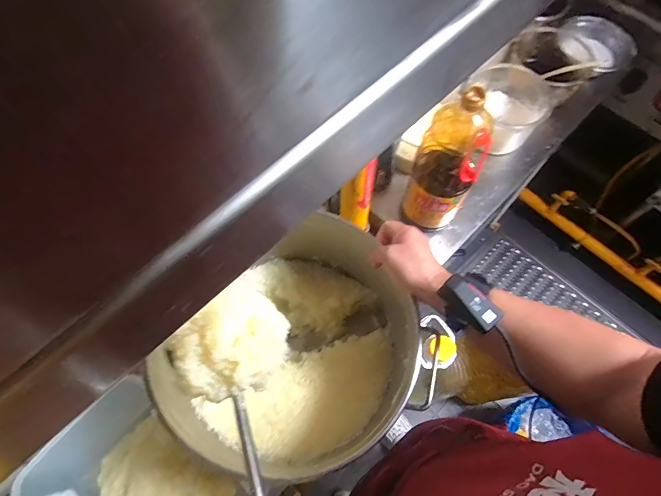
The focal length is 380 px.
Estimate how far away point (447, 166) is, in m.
0.61
